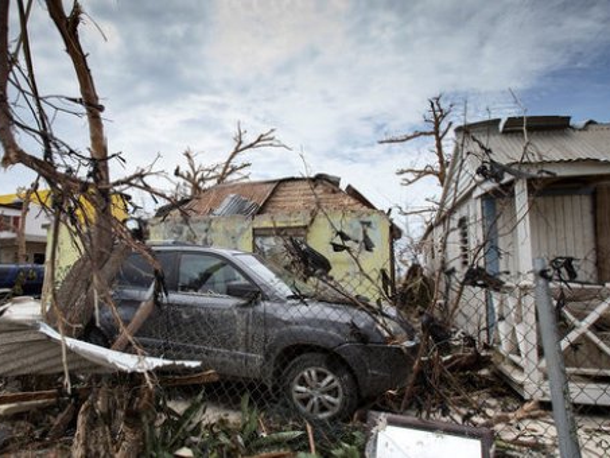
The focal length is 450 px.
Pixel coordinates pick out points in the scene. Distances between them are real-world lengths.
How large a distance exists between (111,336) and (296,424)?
8.40ft

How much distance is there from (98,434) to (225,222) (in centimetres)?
901

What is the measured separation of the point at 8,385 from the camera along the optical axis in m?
3.25

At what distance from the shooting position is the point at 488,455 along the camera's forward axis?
7.93ft

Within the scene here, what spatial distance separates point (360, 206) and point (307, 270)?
948 cm

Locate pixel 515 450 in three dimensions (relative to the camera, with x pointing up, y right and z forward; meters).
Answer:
(-1.75, 1.63, 3.76)

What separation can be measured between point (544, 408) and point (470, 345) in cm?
260

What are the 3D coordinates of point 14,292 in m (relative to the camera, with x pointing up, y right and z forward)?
(-1.59, -7.19, 10.38)

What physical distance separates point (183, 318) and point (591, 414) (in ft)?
15.3

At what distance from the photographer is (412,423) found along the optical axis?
2.60 meters

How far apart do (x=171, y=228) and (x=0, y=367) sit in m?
9.43

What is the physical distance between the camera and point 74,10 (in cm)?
282

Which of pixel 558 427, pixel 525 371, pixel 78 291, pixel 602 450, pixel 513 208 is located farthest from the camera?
pixel 513 208

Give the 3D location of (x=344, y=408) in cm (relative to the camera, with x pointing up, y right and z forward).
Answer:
(-163, 34, 415)

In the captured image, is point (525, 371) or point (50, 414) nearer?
point (50, 414)

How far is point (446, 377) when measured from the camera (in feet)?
10.4

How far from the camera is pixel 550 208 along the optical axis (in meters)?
7.59

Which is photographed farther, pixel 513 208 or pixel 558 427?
pixel 513 208

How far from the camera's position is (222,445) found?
10.1ft

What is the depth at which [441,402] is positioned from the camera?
9.84ft

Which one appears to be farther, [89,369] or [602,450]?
[602,450]

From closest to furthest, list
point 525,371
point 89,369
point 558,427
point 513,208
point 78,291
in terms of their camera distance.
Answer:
point 558,427 → point 89,369 → point 78,291 → point 525,371 → point 513,208

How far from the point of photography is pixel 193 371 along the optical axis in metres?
3.64
